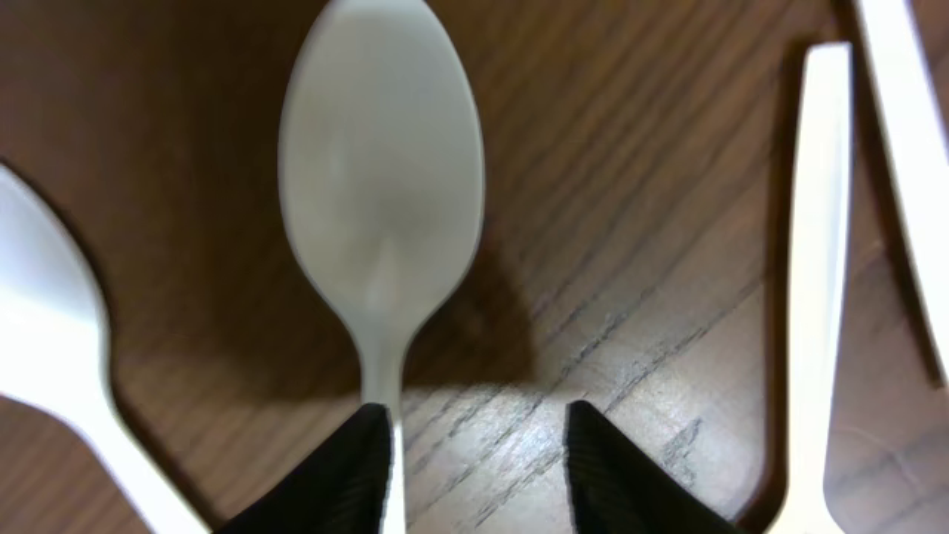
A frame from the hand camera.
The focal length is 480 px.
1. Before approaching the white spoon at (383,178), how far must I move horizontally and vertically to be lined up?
Left by 1.8 cm, up by 4.5 cm
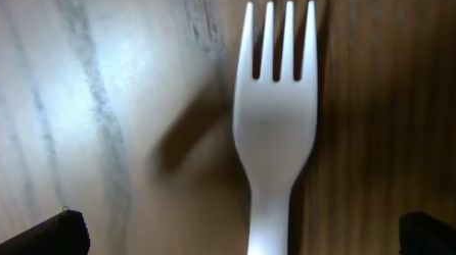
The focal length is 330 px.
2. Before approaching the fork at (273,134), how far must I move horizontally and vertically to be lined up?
Right by 1.3 cm, up by 1.7 cm
